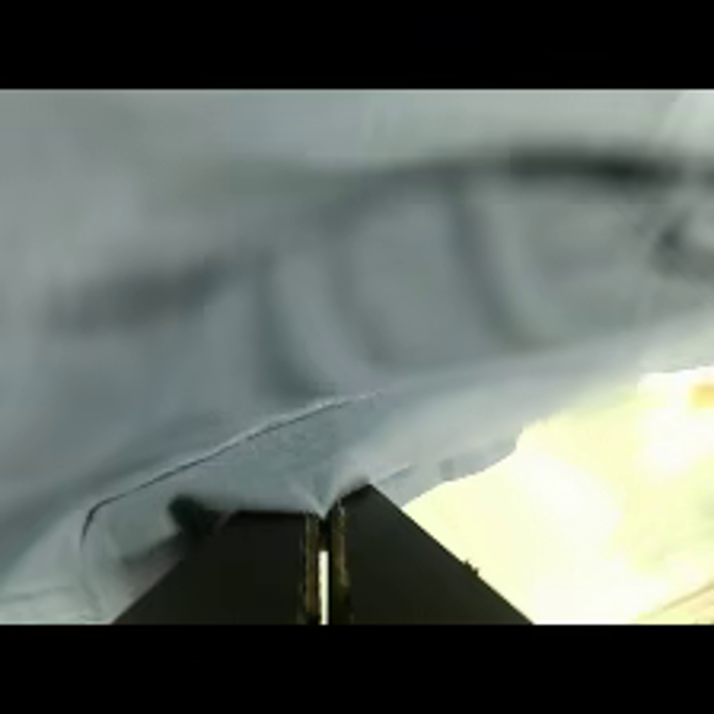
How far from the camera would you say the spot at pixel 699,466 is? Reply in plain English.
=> 461 mm.
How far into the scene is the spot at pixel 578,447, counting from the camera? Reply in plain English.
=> Its depth is about 380 mm.
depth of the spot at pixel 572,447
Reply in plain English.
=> It's roughly 377 mm from the lens.
